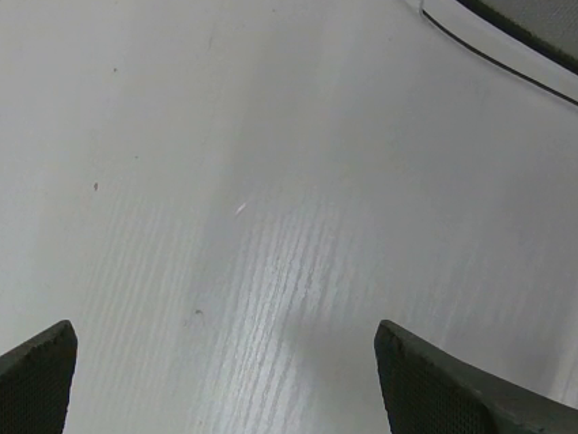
Seen from the camera, the spot at (242, 344) lies at a depth of 0.214 m.
In camera coordinates, the spot at (231, 151) has a depth of 0.229 m.
When the spot at (269, 395) and the spot at (113, 14) are compared by distance to the camera, the closer is the spot at (269, 395).
The spot at (121, 196) has a depth from the camera of 0.245 m.
The actual distance between the spot at (242, 344) and the spot at (193, 290) is close to 0.032 m.
